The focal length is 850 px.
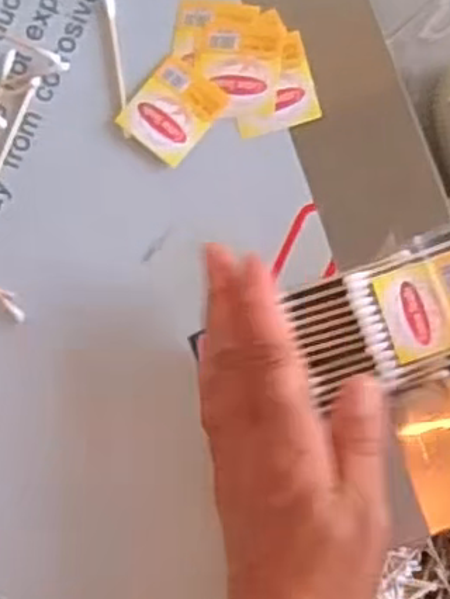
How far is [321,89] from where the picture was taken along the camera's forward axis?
399 millimetres

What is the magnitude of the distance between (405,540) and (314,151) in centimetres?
45.6

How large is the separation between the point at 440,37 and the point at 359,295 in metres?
0.565

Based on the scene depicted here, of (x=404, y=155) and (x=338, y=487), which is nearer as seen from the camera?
(x=338, y=487)

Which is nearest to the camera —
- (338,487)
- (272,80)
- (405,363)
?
(338,487)

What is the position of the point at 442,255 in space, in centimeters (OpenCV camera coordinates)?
(9.6, -2.0, 37.1)

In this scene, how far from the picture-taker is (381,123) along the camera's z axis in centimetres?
38.9

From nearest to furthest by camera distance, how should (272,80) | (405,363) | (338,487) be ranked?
(338,487) → (405,363) → (272,80)

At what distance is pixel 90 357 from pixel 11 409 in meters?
0.046

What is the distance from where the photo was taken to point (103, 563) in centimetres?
39.4

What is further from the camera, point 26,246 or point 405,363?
point 26,246

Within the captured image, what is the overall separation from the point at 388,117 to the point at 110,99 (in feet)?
0.441

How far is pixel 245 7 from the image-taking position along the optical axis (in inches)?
16.29

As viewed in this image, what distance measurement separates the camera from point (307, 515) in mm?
311

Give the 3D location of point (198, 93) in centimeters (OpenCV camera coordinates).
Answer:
(-1.2, -9.7, 41.2)

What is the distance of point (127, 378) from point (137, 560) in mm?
85

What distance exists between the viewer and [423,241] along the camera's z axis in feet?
1.234

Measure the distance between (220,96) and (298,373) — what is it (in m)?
0.151

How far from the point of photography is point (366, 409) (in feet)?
1.059

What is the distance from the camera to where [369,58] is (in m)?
0.392

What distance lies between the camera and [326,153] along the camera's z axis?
0.396m

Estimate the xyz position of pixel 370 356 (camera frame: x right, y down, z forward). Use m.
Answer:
(0.064, 0.025, 0.370)
